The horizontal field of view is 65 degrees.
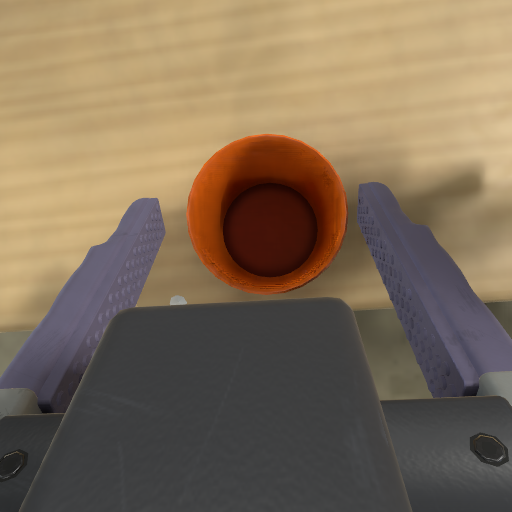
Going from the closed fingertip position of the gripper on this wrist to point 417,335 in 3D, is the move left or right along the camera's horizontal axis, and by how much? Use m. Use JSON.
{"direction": "right", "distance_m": 0.040}

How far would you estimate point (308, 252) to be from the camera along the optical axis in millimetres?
254

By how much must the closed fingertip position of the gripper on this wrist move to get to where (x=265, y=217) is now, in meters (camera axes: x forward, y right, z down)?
(0.089, 0.005, -0.005)

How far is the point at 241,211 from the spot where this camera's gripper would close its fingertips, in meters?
0.09

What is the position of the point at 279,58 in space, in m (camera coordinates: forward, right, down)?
(0.263, 0.015, -0.129)

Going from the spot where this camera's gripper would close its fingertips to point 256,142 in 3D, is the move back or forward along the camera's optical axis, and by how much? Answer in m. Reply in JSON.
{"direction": "forward", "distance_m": 0.027}

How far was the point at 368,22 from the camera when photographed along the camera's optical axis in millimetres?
261

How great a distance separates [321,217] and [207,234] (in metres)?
0.07

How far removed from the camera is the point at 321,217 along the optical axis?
0.24m

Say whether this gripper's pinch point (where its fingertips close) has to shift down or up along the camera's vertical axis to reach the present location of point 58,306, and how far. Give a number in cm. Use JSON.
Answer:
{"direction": "down", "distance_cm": 3.3}

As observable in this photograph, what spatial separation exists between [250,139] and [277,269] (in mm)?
92

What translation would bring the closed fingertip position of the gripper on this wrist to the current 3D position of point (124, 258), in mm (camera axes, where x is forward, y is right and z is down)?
(-42, -42, 20)

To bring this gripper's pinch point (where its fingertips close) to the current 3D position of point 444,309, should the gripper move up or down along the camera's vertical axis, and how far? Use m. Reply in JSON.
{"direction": "down", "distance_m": 0.032}

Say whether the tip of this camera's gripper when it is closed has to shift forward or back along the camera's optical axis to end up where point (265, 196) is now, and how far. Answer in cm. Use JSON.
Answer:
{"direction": "forward", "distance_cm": 9.0}

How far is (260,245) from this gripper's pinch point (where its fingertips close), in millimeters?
90

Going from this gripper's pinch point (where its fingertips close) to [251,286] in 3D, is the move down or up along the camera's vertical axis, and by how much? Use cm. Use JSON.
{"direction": "down", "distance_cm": 3.5}

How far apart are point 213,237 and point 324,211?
0.07 m

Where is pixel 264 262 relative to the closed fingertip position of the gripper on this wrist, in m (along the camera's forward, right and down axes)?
(0.088, 0.004, 0.024)

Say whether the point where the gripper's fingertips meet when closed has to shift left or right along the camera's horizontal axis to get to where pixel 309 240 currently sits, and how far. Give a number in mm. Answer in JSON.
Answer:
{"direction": "right", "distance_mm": 33}

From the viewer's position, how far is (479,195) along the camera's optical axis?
0.25 meters
